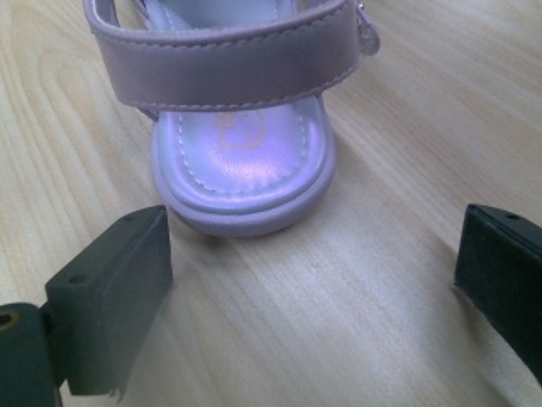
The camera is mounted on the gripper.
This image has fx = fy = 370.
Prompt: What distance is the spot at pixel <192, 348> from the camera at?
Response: 9.5 centimetres.

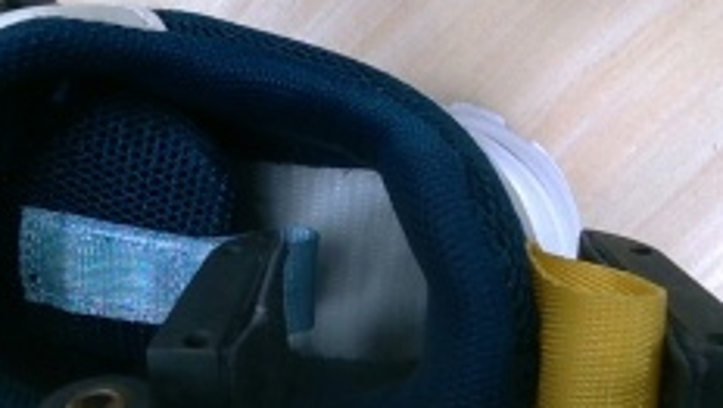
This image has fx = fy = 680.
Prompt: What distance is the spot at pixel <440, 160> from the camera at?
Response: 9.7 centimetres.

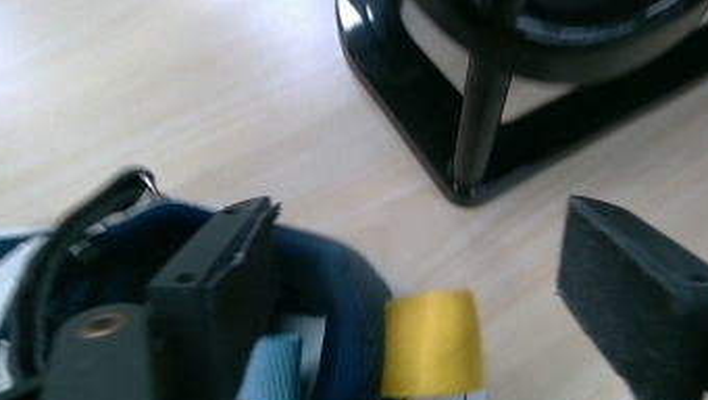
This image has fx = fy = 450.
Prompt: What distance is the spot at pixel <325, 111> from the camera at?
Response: 25.3 centimetres.

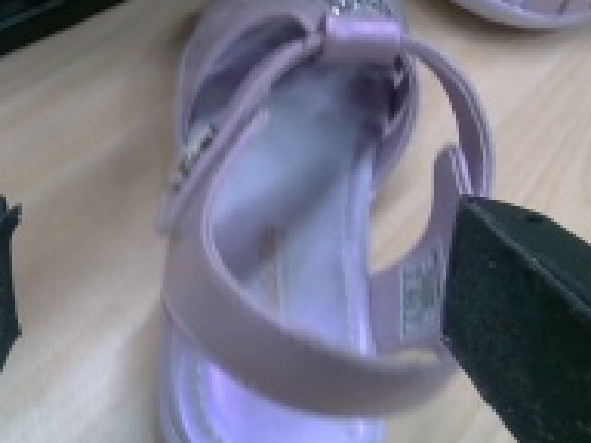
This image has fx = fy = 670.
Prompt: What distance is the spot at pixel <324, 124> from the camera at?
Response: 20.8 centimetres.

